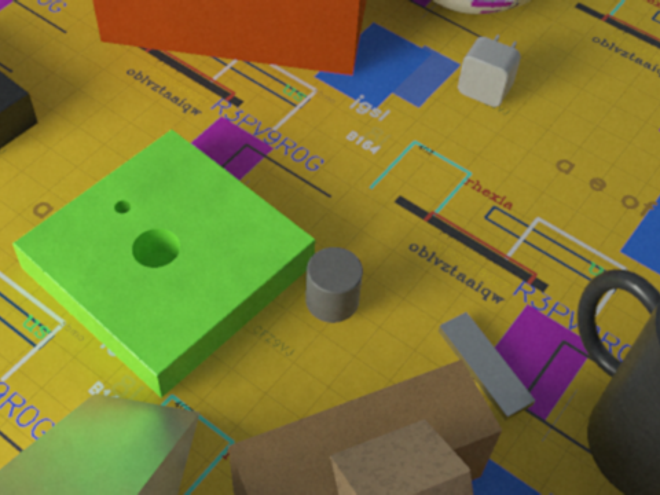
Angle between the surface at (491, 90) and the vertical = 0 deg
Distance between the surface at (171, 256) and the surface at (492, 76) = 24.2 centimeters
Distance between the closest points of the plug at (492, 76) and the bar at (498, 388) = 16.9 centimeters
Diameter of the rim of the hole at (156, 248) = 2.7 centimeters
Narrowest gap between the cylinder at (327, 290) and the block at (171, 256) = 1.0 centimeters
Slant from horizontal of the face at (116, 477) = 48 deg
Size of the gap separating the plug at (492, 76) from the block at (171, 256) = 17.2 centimeters
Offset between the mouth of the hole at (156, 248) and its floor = 2.3 centimeters
